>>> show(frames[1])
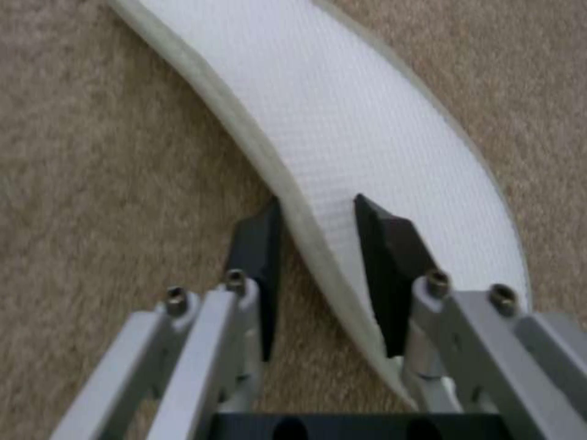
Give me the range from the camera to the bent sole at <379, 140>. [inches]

6.2 in

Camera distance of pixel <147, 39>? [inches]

5.6 in

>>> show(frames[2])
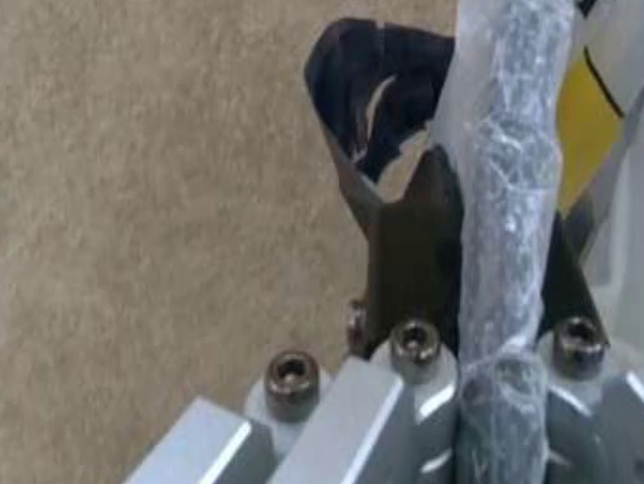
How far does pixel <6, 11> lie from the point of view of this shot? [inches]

20.0 in

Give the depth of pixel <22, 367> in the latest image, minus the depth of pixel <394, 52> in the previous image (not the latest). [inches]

9.2 in

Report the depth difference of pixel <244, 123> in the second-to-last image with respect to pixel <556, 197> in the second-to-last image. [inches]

-2.7 in

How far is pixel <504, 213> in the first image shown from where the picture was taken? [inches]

6.8 in

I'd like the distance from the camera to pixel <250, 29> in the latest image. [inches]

19.4 in

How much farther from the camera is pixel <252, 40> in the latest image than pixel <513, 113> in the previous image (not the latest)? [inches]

10.9 in

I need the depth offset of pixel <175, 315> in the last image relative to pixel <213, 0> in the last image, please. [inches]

-2.7 in

